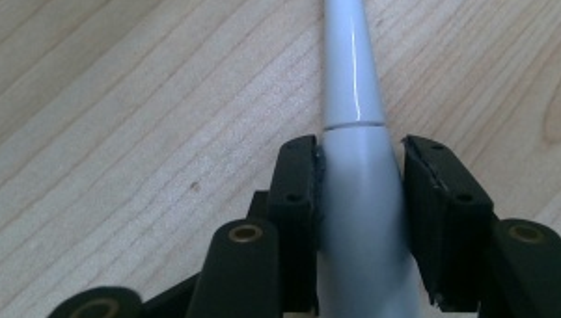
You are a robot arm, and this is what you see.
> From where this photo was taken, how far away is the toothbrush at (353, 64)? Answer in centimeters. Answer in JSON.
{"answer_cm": 8.9}
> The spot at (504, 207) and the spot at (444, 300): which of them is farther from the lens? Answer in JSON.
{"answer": "spot at (504, 207)"}
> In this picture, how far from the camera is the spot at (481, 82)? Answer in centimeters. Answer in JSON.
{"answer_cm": 11.3}
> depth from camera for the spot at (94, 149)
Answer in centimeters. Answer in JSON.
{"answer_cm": 11.6}
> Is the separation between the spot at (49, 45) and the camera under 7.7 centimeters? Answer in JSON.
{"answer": false}
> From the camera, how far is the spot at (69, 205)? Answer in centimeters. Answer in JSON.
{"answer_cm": 11.5}
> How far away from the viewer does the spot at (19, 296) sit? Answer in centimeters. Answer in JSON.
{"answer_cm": 11.4}
